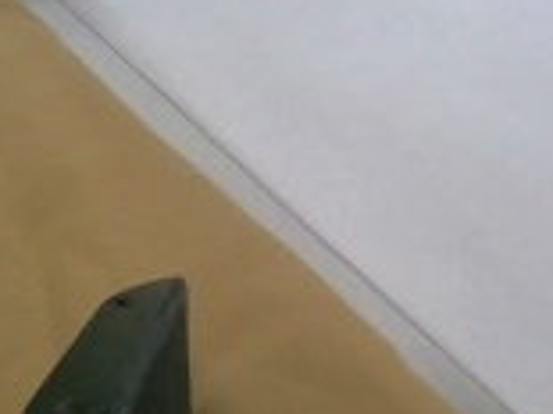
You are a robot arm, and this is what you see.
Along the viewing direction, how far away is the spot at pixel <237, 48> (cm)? 19.5 centimeters, roughly.
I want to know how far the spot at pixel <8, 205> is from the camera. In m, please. Its depth is about 0.170 meters.
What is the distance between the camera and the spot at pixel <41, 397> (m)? 0.072 meters, roughly.
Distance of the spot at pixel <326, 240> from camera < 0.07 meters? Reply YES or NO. NO.
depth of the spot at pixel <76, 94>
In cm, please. 18.5 centimeters.
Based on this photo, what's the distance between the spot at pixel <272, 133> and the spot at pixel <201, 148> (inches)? About 0.6 inches apart.
